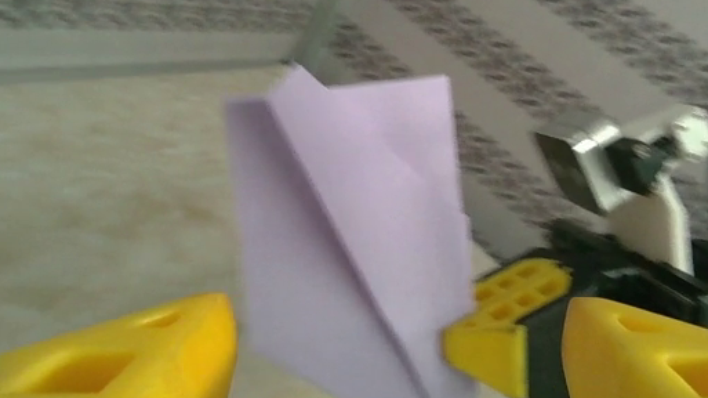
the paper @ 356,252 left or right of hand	Left.
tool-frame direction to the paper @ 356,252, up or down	Down.
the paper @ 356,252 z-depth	22 cm.
